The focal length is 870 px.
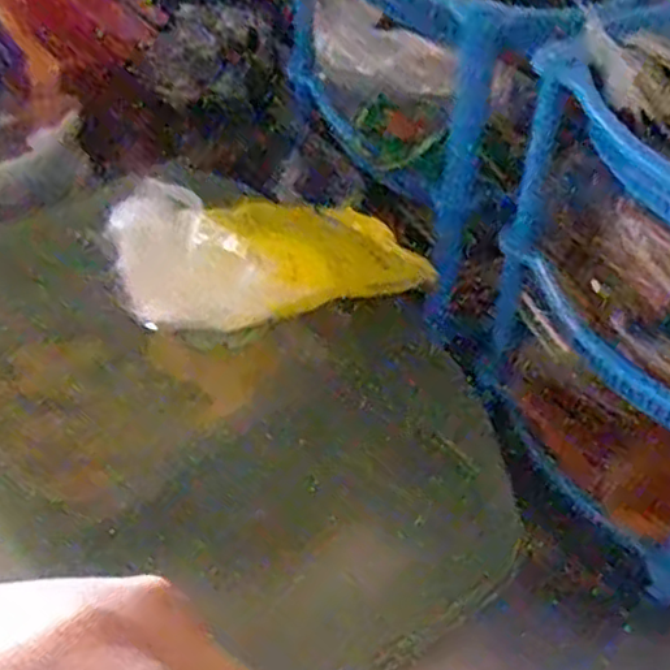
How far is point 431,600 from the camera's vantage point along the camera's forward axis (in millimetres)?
650

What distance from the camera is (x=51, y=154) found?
740mm

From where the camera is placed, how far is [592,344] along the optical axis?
0.635 metres

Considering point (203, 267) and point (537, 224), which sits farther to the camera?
point (537, 224)

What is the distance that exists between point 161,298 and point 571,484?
1.082 feet

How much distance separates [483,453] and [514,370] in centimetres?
6.8

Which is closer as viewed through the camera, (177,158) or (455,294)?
(455,294)

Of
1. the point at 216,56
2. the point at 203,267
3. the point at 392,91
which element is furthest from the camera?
the point at 216,56

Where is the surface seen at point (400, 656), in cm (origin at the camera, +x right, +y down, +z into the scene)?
(5.0, 24.5, 64.0)

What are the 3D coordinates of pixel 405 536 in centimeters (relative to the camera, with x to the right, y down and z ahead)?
(5.5, 15.8, 66.1)

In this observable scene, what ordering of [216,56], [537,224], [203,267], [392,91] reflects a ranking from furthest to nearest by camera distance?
1. [216,56]
2. [392,91]
3. [537,224]
4. [203,267]

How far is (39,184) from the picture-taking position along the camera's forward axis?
75.5cm

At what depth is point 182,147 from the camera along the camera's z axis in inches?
34.91

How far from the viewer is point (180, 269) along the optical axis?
0.570 m

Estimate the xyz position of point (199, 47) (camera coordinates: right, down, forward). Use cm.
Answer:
(-12.5, -26.4, 84.0)

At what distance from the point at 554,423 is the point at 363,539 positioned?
0.171 metres

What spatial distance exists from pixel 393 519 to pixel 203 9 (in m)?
0.494

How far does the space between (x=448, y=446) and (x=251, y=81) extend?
0.420m

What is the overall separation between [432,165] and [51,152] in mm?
314

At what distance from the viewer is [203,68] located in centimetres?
85.0

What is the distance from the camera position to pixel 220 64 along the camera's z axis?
851 mm

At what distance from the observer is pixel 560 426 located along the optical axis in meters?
0.646

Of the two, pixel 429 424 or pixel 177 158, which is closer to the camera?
pixel 429 424
